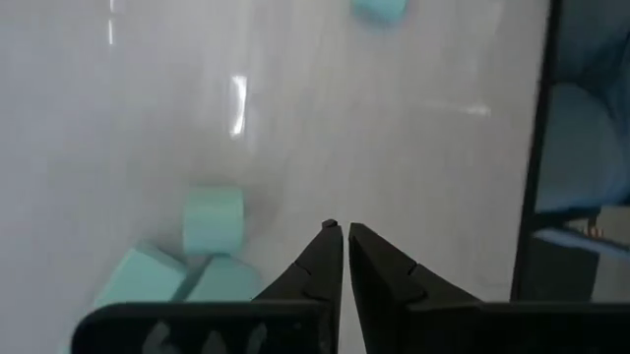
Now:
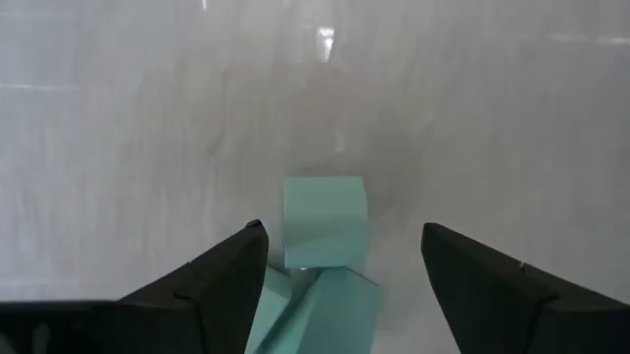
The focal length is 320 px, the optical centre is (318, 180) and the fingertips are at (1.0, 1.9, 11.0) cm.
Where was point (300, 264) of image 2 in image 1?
[195, 249]
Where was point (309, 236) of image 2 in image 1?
[203, 230]
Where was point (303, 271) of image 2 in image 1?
[198, 256]
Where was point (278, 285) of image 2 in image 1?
[177, 266]
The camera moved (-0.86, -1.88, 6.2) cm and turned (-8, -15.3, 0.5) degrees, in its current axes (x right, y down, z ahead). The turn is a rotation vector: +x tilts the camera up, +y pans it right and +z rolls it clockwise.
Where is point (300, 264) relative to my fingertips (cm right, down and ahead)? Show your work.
Match in image 1: (195, 249)
Lens distortion: small
Without the rotation = (195, 249) rotated by (8, 15.3, -0.5) degrees = (288, 201)
Parallax in y = 201 - 264 = -63 px
Pixels from centre = 201 - 180 = 21 px
Depth = (focal length * move down - pixels from centre * move ahead) / parallax = (320 * (-1.88) - 21 * 6.2) / (-63) = (-601.6 - 130.2) / (-63) = -731.8 / (-63) = 11.6 cm
Right of the camera = (x - centre x) * depth / focal length = (300 - 318) * 11.6 / 320 = -0.7 cm
Down from the camera = (y - centre y) * depth / focal length = (264 - 180) * 11.6 / 320 = 3.0 cm
Offset = (right, down, depth) - fingertips = (-0.7, 3.0, 11.6) - (1.0, 1.9, 11.0) = (-1.7, 1.1, 0.6) cm
Between the fingers? maybe
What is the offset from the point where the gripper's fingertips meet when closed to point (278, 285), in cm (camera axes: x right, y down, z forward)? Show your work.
Match in image 1: (177, 266)
Lens distortion: small
Without the rotation = (177, 266) rotated by (8, 15.3, -0.5) degrees = (273, 216)
Parallax in y = 216 - 285 = -69 px
Pixels from centre = 216 - 180 = 36 px
Depth = (focal length * move down - pixels from centre * move ahead) / parallax = (320 * (-1.88) - 36 * 6.2) / (-69) = (-601.6 - 223.2) / (-69) = -824.8 / (-69) = 12.0 cm
Right of the camera = (x - centre x) * depth / focal length = (278 - 318) * 12.0 / 320 = -1.5 cm
Down from the camera = (y - centre y) * depth / focal length = (285 - 180) * 12.0 / 320 = 3.9 cm
Offset = (right, down, depth) - fingertips = (-1.5, 3.9, 12.0) - (1.0, 1.9, 11.0) = (-2.5, 2.0, 1.0) cm
Between the fingers? no
